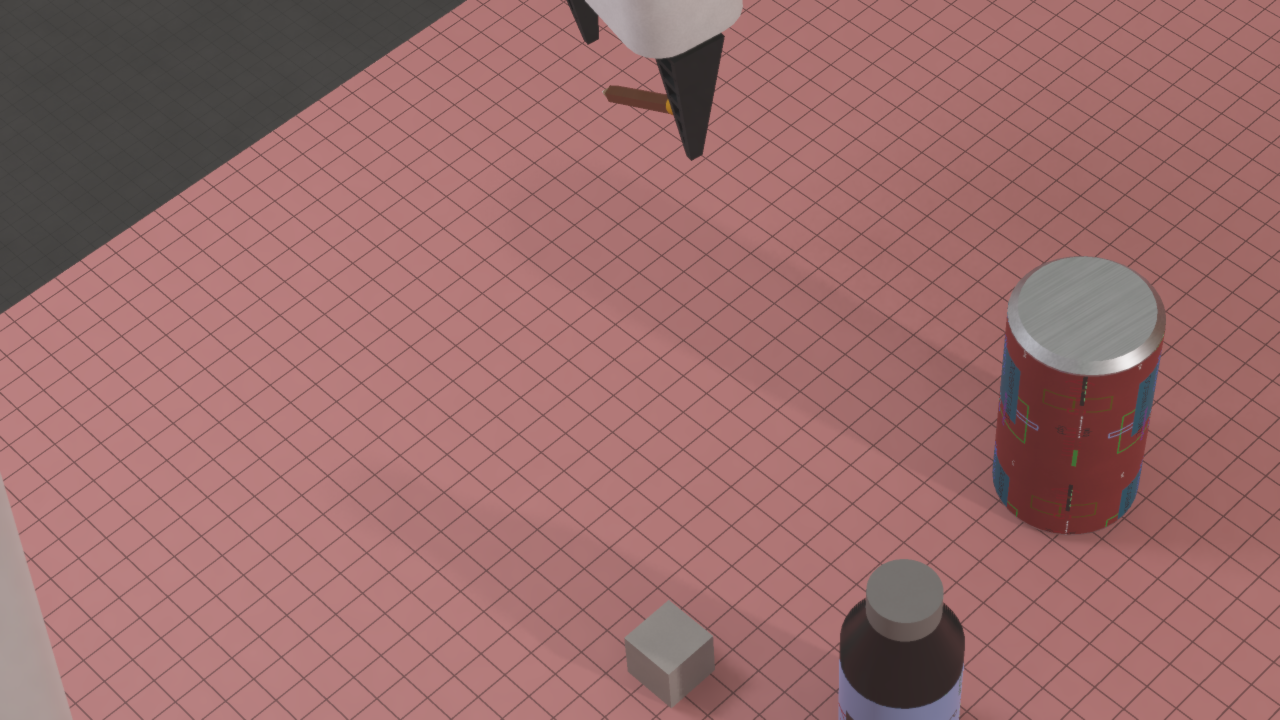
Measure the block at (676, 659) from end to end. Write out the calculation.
Real size ~ 3.6 cm
Edges: (641, 624), (699, 682)
Size in the image = sqrt((699 - 641)**2 + (682 - 624)**2) = 82 px
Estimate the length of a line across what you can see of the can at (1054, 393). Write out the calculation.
Real size ~ 6.4 cm
Edges: (1000, 387), (1152, 404)
Size in the image = sqrt((1152 - 1000)**2 + (404 - 387)**2) = 153 px
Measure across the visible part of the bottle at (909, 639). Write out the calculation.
Real size ~ 4.9 cm
Edges: (840, 639), (964, 639)
Size in the image = 964 - 840 = 124 px
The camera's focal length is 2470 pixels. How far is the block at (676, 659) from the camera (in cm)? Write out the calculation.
Distance = focal length * real size / size in the image = 2470 * 3.6 / 82 = 108.4 cm
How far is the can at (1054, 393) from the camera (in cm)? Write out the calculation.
Distance = focal length * real size / size in the image = 2470 * 6.4 / 153 = 103.3 cm
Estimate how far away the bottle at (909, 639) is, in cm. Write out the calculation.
Distance = focal length * real size / size in the image = 2470 * 4.9 / 124 = 97.6 cm
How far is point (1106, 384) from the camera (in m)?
1.026
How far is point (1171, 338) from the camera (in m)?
1.183
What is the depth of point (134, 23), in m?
2.404
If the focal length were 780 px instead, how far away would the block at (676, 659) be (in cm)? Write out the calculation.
Distance = focal length * real size / size in the image = 780 * 3.6 / 82 = 34.2 cm
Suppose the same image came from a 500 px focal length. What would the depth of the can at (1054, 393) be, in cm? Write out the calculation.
Distance = focal length * real size / size in the image = 500 * 6.4 / 153 = 20.9 cm
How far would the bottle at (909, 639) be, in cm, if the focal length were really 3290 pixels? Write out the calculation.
Distance = focal length * real size / size in the image = 3290 * 4.9 / 124 = 130.0 cm
